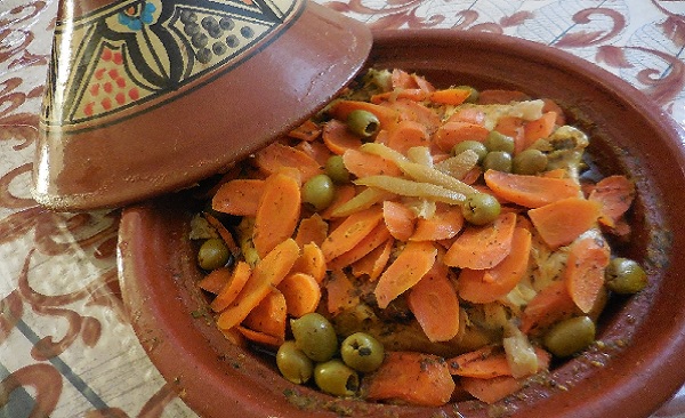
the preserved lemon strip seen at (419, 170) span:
0.063 m
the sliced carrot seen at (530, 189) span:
0.047 m
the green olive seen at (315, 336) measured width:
0.019 m
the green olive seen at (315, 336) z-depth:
0.384 m
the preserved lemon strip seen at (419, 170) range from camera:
0.413 m
